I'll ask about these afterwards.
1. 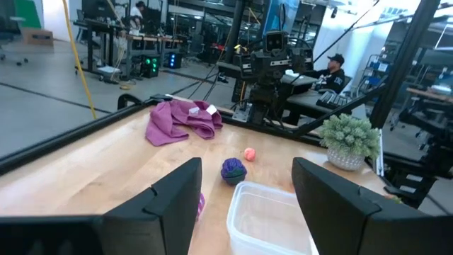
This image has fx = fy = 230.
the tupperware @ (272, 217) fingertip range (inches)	11.9
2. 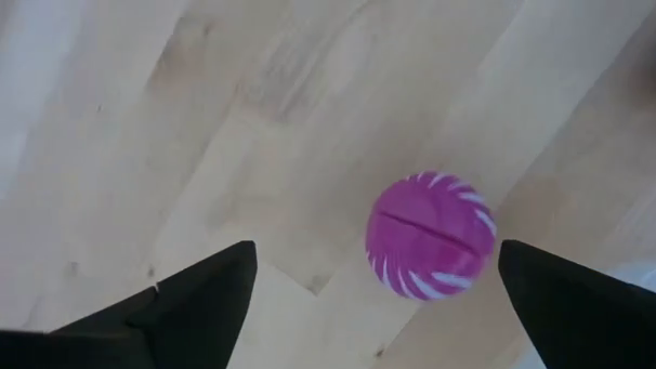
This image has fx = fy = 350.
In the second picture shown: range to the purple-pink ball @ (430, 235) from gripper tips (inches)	1.2
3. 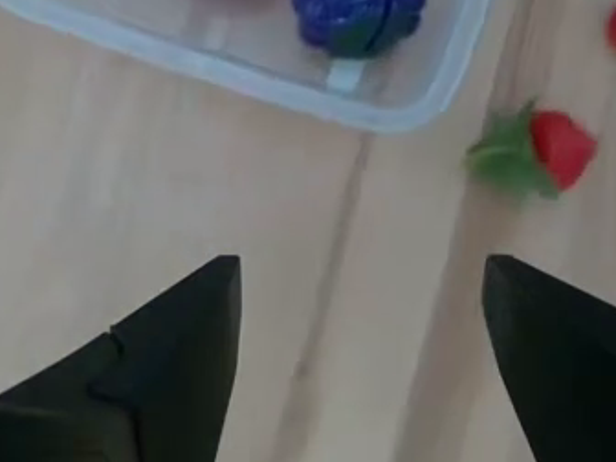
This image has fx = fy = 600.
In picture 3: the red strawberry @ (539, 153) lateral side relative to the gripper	right
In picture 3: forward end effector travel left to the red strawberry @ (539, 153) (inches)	4.6
